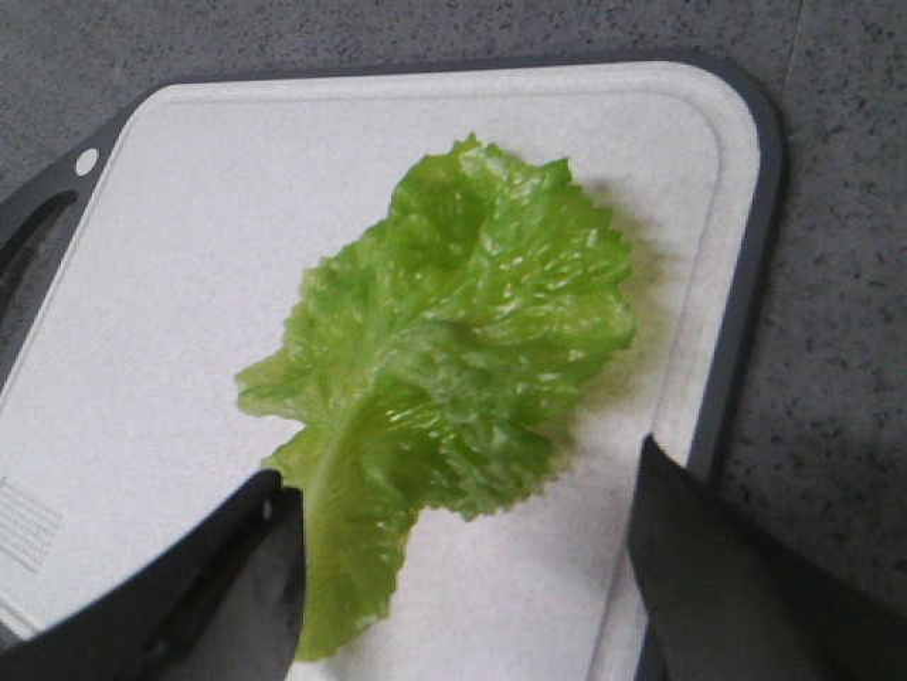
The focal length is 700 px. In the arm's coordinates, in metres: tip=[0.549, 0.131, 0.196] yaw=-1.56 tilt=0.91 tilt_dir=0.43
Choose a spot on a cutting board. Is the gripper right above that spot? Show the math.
Cutting board: at (234, 183)
Spot straight below the gripper: (597, 561)
Gap right in the picture ~ -0.136 m
Gap up in the picture ~ 0.158 m
Picture right, in the arm's axes = (cos(yaw), sin(yaw)) = (cos(-1.56), sin(-1.56)) = (0.011, -1.000)
Picture up, in the arm's axes = (-sin(yaw), cos(yaw)) = (1.000, 0.011)
Move = gap right * picture right + gap up * picture up = -0.136 * (0.011, -1.000) + 0.158 * (1.000, 0.011) = (0.157, 0.138) m
Target = tip + move = (0.549, 0.131) + (0.157, 0.138) = (0.706, 0.269) m
Distance to move = sqrt(0.157**2 + 0.138**2) = 0.209 m
Lined up (within 0.02 m)? 0.209 >= 0.02, so no
